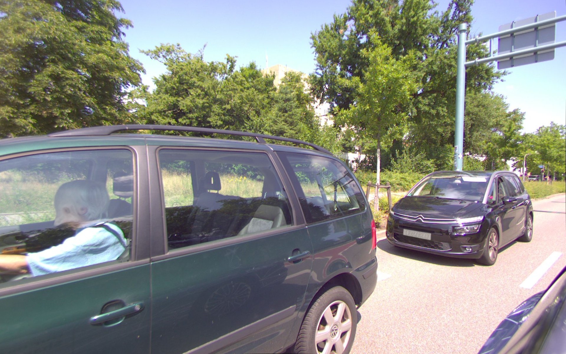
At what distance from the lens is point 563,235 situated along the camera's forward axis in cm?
738

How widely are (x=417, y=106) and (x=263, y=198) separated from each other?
24093 mm

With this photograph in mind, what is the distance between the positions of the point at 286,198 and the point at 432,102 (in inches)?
939

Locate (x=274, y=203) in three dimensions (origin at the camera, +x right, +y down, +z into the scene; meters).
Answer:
(-0.06, 0.37, 3.76)

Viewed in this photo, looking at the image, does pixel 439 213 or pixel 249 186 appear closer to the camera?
pixel 249 186

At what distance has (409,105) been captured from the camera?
77.9 feet

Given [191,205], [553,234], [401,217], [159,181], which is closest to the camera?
[159,181]

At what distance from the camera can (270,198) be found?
3721 millimetres

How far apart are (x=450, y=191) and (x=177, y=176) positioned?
6967 mm

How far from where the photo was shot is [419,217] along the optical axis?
5.17m

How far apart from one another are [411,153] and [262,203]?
77.3ft

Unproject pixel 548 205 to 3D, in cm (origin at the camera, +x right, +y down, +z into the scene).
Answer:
(1378, 156, 1495)

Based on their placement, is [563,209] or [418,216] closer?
[418,216]

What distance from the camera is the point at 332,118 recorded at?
29.8ft

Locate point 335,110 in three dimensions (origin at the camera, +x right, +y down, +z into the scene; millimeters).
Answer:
(1653, -1784, 8598)

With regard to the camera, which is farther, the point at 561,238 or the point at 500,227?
the point at 561,238

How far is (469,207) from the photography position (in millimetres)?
5041

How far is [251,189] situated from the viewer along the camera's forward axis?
2132mm

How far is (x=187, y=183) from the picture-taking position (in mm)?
1632

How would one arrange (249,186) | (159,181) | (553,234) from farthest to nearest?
(553,234) > (249,186) > (159,181)

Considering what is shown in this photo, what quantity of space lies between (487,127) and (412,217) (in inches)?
1470

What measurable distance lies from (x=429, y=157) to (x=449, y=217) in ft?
77.5

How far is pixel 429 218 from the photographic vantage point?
5.08 meters
